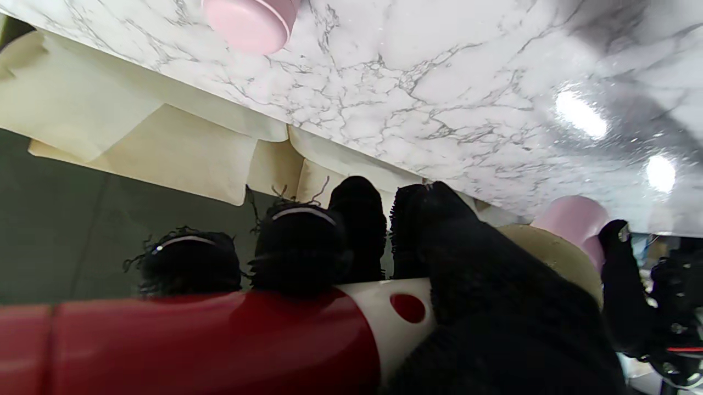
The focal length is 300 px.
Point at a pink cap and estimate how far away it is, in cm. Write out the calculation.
Pixel: (252, 22)
Endpoints: (211, 27), (292, 27)
Size in the image = 292 − 211 = 81 px
Actual size ≈ 6.0 cm
Depth = focal length × actual size ÷ size in the image = 300 × 6.0 ÷ 81 = 22.2 cm
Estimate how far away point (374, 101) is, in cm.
38.2
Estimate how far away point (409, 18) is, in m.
0.229
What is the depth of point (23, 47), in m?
0.406
